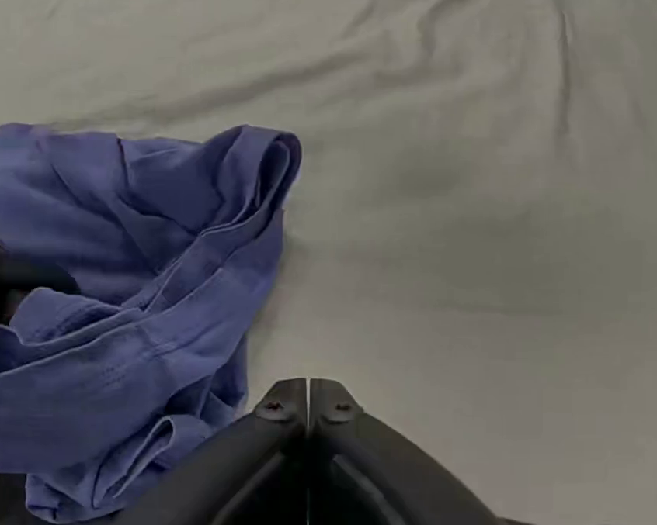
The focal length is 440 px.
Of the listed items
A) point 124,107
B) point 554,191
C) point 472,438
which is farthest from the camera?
point 124,107

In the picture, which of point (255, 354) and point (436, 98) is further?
point (436, 98)

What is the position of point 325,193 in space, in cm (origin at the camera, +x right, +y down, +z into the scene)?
(-0.2, -4.1, 25.9)

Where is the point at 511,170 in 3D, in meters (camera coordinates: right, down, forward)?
(0.113, -0.054, 0.253)

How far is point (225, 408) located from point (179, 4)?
0.36m

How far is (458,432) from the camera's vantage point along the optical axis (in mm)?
205

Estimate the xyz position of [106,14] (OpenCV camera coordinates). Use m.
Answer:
(-0.227, -0.245, 0.359)

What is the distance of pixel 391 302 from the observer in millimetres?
233

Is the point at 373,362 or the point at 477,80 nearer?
the point at 373,362

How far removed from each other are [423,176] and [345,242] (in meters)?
0.06

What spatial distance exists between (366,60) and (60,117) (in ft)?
0.83

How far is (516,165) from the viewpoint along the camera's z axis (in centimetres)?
25.4

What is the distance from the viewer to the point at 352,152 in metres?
0.27

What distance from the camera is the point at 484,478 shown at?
196 mm

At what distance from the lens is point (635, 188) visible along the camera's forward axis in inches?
9.46

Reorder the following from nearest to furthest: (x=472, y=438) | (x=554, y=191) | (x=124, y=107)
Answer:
(x=472, y=438), (x=554, y=191), (x=124, y=107)

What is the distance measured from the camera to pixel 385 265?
0.24 meters

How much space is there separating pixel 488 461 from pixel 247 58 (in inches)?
12.26

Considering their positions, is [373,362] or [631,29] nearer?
[373,362]

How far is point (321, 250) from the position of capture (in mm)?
247

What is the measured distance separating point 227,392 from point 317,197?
0.13 meters

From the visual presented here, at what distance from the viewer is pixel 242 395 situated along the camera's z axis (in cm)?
16.6

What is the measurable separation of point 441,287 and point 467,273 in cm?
1.7
